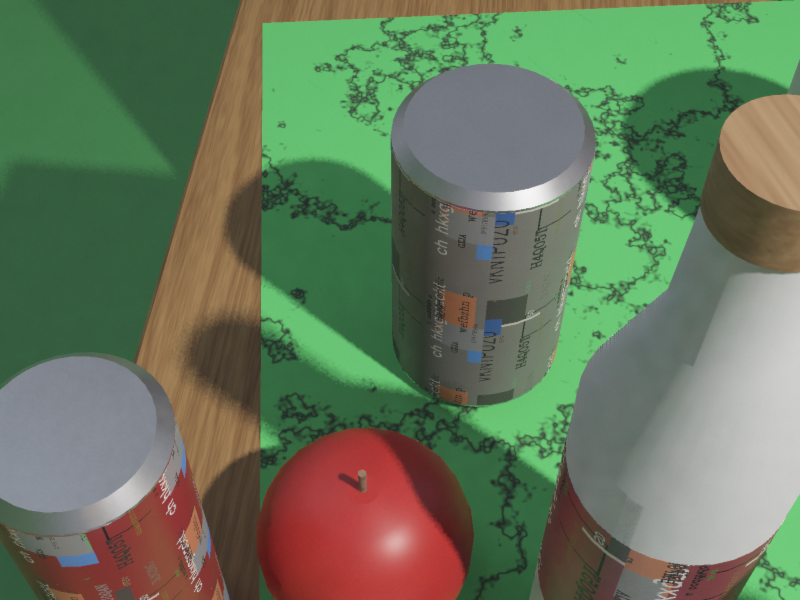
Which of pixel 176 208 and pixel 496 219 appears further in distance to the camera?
pixel 176 208

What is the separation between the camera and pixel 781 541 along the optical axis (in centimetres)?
41.6

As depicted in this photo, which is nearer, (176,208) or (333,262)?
(333,262)

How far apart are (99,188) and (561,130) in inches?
41.12

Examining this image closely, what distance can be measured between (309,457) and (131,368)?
3.34 inches

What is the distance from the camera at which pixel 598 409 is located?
27.8cm

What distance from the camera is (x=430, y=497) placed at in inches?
14.15

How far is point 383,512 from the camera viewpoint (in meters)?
0.352

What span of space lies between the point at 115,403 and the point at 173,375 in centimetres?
16.5

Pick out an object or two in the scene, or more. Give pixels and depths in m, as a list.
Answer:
- can (485,228): 0.361 m

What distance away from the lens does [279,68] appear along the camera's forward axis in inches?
22.24

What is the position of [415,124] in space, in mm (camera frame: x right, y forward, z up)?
(5, 370, 56)

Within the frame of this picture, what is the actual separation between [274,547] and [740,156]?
8.13 inches

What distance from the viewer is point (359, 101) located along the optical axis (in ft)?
1.809

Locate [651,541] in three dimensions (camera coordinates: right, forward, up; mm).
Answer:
(62, 283, -59)

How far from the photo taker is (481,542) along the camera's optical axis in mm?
416

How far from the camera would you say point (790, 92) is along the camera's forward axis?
1.458 feet

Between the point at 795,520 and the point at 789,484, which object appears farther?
the point at 795,520
